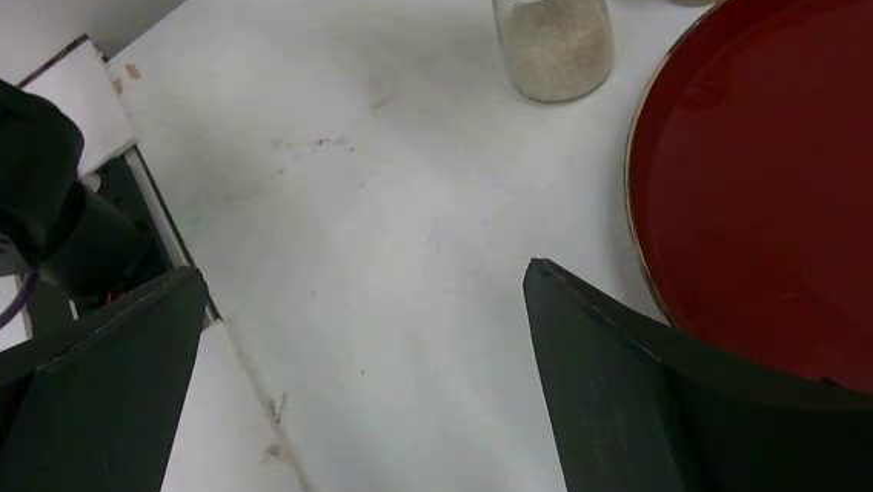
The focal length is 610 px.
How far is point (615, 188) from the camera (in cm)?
31.3
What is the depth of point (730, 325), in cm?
25.5
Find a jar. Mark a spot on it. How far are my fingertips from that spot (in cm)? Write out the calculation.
Where the fingertips would meet: pixel (363, 276), depth ~ 14.9 cm
Jar: pixel (551, 14), depth ~ 30.3 cm
Ahead = object depth - fingertip depth = 30.3 - 14.9 = 15.4 cm
Right of the fingertips ~ 8.9 cm
Down from the fingertips ~ -11.1 cm
Straight-line distance = sqrt(ahead**2 + right**2 + down**2) = sqrt(15.4**2 + 8.9**2 + (-11.1)**2) = 21.0 cm
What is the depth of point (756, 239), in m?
0.27
